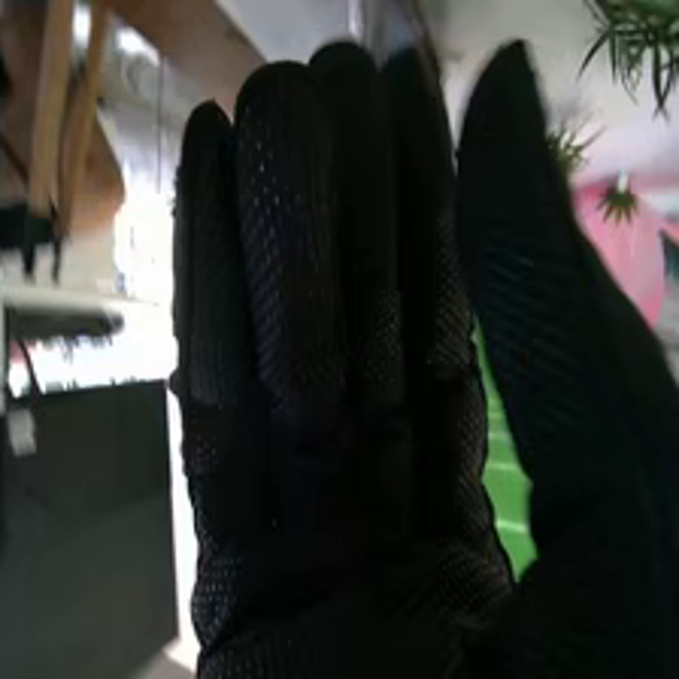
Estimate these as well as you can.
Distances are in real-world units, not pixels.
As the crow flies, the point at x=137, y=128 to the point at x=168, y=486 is 142.6 cm.
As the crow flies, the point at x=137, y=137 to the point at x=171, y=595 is 155.9 cm.
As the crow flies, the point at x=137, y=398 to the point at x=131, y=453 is 6.3 cm.
